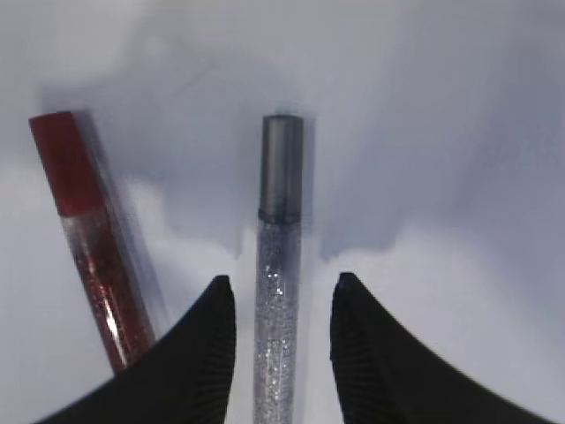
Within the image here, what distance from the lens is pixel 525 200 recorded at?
13.9cm

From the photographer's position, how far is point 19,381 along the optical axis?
0.599 feet

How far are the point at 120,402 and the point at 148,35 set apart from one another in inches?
4.45

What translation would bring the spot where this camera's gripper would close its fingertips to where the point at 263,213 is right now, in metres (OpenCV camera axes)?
(-0.005, -0.020, 0.017)

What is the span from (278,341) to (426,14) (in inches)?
4.48

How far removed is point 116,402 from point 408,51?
0.387 ft

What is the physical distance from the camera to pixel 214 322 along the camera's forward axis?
9.1cm

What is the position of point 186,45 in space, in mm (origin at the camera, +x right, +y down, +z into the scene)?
(-31, -48, 139)

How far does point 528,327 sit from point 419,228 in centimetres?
5.1

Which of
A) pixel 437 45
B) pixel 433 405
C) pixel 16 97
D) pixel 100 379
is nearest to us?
pixel 433 405

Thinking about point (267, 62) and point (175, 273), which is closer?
point (267, 62)

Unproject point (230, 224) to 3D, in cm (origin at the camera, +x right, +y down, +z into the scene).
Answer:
(-1.9, 1.1, 15.3)

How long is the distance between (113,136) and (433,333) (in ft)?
0.430

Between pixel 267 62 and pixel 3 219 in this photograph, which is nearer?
pixel 267 62

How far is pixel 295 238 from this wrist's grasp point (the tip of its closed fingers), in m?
0.025

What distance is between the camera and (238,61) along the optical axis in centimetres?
13.8

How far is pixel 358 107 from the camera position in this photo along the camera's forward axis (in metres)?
0.138

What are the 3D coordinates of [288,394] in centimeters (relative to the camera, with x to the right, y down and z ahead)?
(0.1, 7.1, 15.6)

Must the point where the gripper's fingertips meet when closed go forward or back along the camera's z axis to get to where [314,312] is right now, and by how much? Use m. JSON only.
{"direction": "forward", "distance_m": 0.036}

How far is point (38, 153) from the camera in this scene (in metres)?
0.155

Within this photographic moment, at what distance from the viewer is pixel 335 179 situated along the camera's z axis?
0.144 m

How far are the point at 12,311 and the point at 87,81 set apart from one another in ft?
0.321

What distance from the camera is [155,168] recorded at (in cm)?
15.1

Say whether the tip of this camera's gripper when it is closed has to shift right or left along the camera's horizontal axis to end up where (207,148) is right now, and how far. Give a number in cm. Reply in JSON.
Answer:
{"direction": "left", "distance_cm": 2.5}

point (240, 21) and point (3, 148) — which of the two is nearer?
point (240, 21)

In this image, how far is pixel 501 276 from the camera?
0.146 metres

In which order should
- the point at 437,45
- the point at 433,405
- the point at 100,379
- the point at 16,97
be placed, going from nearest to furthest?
the point at 433,405 → the point at 437,45 → the point at 16,97 → the point at 100,379
